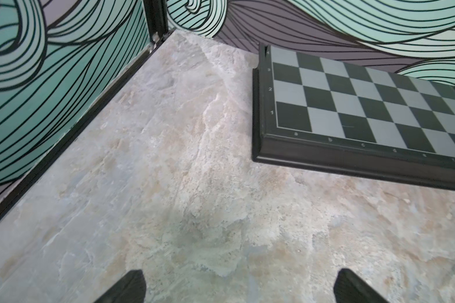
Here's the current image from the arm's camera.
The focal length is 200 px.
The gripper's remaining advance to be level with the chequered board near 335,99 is 20.5 cm.
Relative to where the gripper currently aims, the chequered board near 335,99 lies 12.9 cm to the right and 4.7 cm up.
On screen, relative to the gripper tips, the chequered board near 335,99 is higher.
